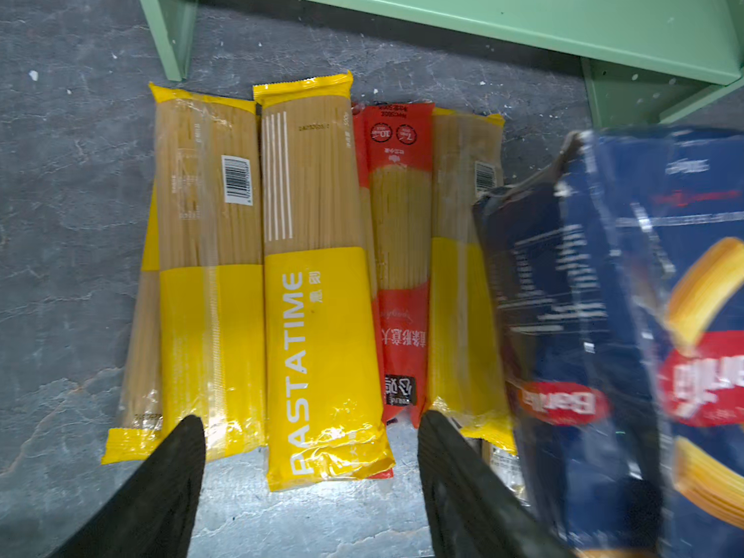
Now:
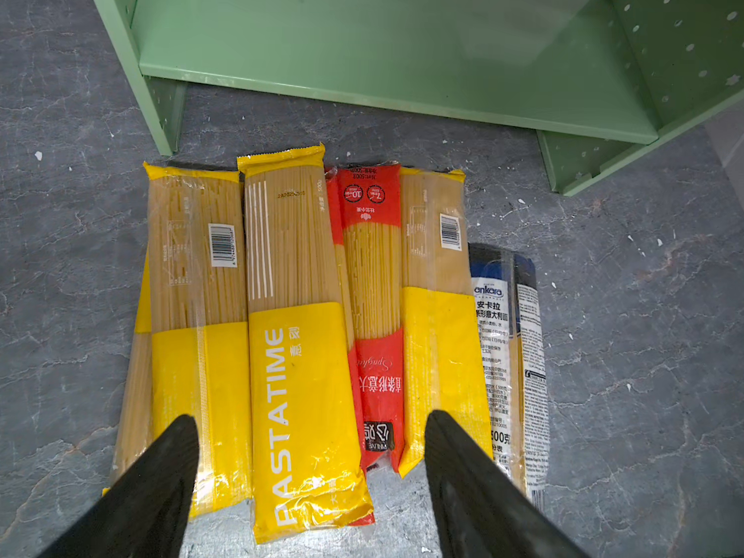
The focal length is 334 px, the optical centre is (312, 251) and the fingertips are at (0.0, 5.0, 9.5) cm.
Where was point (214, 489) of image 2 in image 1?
[226, 435]
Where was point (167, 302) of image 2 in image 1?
[177, 238]
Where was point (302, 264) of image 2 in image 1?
[324, 204]
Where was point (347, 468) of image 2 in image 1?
[368, 420]
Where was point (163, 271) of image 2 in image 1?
[172, 203]
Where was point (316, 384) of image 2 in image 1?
[336, 333]
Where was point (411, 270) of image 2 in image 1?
[441, 220]
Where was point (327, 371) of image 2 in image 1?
[349, 320]
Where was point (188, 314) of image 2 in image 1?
[199, 252]
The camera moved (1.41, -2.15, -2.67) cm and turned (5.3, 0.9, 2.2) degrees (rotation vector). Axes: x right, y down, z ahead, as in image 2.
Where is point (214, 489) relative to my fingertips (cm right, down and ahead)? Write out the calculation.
In image 1: (226, 435)
Lens distortion: small
With the camera's turn undone = (226, 435) rotated by (-5.3, -0.9, -2.2) degrees = (223, 482)
Parallax in x = 223 - 214 = 9 px, too small to triangulate
Estimated depth: about 24.5 cm
Right of the camera: about -7.2 cm
Down from the camera: about 16.4 cm
From the fingertips = (right, down, depth) - fingertips = (-7.2, 16.4, 24.5) - (0.0, 5.0, 9.5) = (-7.2, 11.4, 15.0) cm
Between the fingers? no
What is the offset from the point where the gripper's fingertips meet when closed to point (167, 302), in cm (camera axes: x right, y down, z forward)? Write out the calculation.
In image 1: (177, 238)
Lens distortion: small, but non-square pixels can throw off triangulation
Estimated depth: about 27.0 cm
Right of the camera: about -11.7 cm
Down from the camera: about 3.9 cm
From the fingertips = (right, down, depth) - fingertips = (-11.7, 3.9, 27.0) - (0.0, 5.0, 9.5) = (-11.7, -1.1, 17.5) cm
Between the fingers? no
